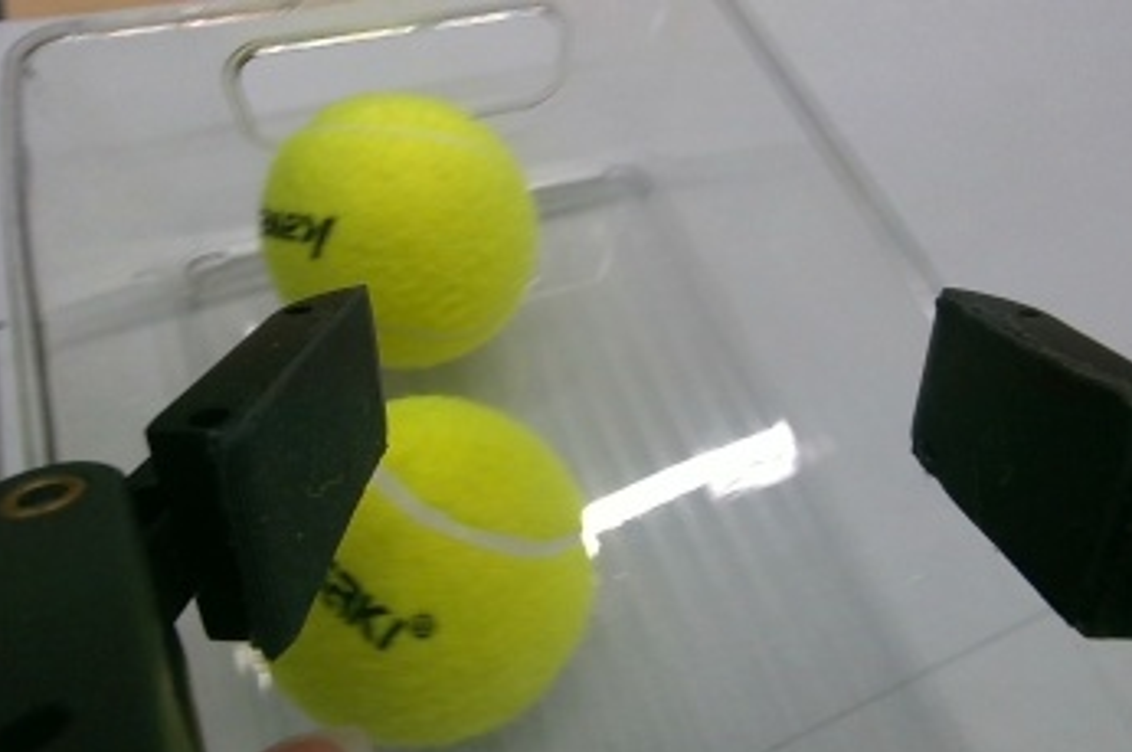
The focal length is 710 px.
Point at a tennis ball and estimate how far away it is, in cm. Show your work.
Position in the image: (443, 629)
Endpoints: (386, 739), (526, 433)
Size in the image = sqrt((526 - 386)^2 + (739 - 433)^2) = 337 px
True size ≈ 6.4 cm
Depth = focal length * true size / size in the image = 710 * 6.4 / 337 = 13.5 cm
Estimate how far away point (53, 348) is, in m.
0.189
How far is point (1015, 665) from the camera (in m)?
0.190
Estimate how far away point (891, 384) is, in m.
0.227
